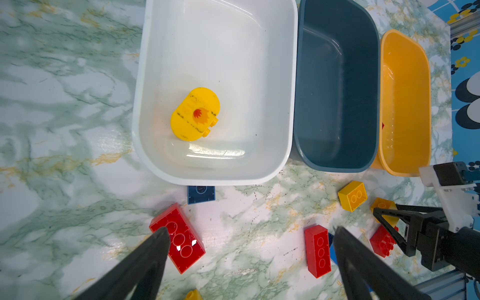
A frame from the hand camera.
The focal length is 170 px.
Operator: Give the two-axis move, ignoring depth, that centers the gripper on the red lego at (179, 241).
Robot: Left: 80 millimeters; down: 96 millimeters
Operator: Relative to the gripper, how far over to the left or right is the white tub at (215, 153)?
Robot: Left: 44 millimeters
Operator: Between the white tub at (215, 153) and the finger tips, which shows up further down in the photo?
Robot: The finger tips
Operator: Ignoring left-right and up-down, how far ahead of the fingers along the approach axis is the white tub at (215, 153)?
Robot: About 137 millimeters
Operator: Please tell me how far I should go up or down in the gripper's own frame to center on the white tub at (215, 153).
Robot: Down: 31 millimeters
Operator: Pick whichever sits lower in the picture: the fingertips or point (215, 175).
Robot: The fingertips
